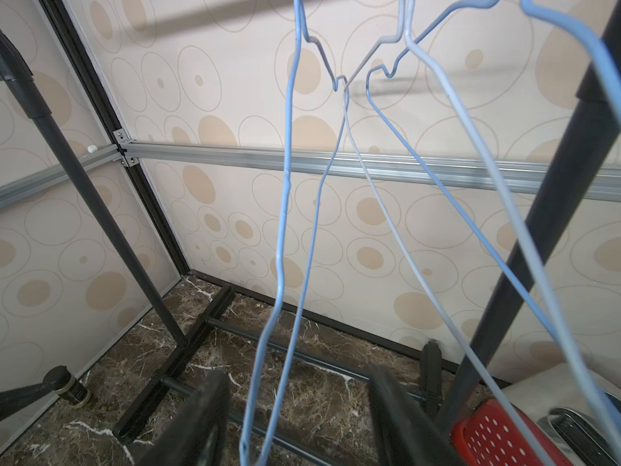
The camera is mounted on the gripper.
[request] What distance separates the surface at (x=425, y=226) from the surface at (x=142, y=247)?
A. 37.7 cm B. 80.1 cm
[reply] B
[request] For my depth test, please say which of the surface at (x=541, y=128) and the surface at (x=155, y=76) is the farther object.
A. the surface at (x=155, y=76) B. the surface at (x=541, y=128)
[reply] A
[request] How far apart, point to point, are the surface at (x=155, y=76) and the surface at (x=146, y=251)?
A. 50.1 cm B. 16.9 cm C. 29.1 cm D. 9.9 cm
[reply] A
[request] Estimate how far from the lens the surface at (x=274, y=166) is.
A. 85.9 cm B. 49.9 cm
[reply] B
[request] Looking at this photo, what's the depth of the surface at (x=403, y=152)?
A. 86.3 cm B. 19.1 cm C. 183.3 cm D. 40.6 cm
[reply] D
